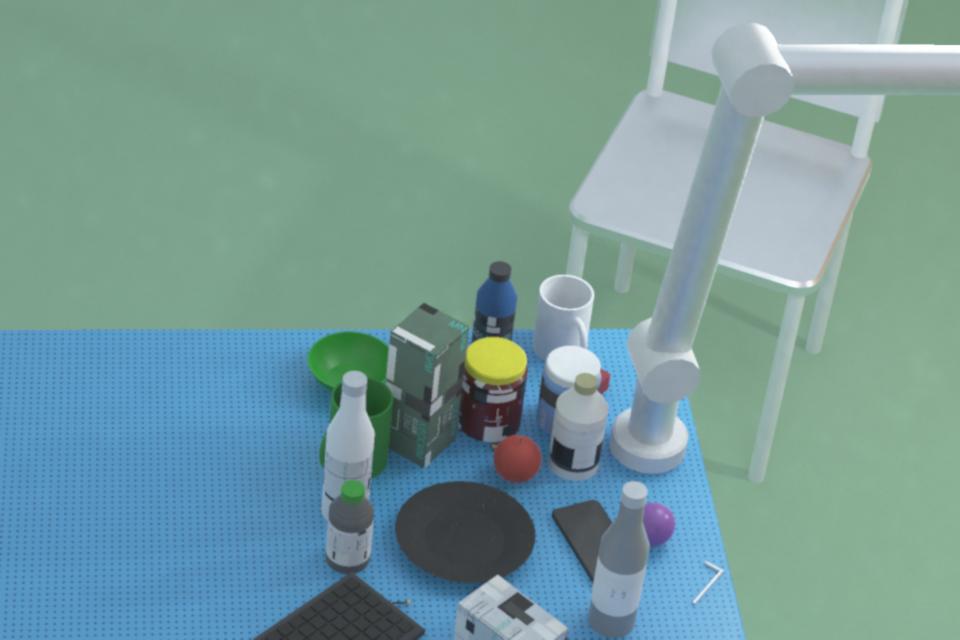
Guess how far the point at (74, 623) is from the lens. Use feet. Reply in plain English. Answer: 10.3 ft.
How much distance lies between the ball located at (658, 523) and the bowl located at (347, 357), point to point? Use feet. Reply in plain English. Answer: 1.7 ft
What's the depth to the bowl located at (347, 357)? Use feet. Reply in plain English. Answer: Maybe 11.6 ft.
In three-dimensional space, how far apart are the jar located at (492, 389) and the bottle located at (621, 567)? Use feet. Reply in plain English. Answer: My estimate is 1.2 ft.
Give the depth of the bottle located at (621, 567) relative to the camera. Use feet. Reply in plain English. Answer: Roughly 10.2 ft from the viewpoint.
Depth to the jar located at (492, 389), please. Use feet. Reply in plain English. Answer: Somewhere near 11.1 ft.
